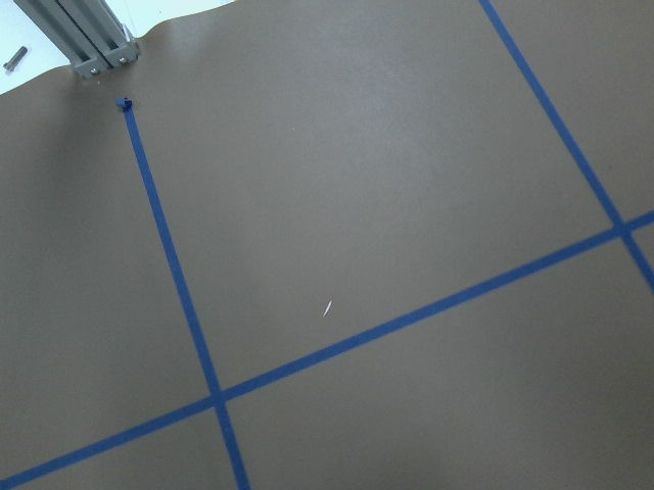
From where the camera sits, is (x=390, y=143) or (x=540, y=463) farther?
(x=390, y=143)

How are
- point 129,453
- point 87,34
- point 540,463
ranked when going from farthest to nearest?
1. point 87,34
2. point 129,453
3. point 540,463

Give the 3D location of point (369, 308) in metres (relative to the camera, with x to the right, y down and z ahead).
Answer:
(0.037, 0.059, 0.428)

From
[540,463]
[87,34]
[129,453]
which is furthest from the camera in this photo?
[87,34]

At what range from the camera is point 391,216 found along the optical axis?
45.0 centimetres

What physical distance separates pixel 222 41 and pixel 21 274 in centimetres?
32.1

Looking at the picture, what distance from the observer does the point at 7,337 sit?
0.453 m

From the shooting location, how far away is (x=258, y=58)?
51.2 cm

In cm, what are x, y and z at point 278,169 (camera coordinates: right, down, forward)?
(-5.0, -7.4, 47.4)

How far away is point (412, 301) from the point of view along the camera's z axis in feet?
1.399

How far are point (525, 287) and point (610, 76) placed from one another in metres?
0.235

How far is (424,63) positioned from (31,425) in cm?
51.6

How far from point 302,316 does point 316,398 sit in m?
0.072

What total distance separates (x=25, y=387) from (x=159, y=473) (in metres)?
0.155

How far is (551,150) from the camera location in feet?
1.483

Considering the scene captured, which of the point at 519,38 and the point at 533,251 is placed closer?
the point at 533,251

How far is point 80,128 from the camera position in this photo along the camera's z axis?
1.671ft

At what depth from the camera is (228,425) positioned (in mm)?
413

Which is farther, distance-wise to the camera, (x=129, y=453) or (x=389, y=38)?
(x=389, y=38)

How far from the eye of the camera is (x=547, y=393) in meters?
0.395

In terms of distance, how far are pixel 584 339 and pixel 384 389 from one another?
17.6cm

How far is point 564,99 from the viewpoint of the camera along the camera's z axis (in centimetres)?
46.5

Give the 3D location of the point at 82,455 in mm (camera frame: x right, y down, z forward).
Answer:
(-218, 188, 417)
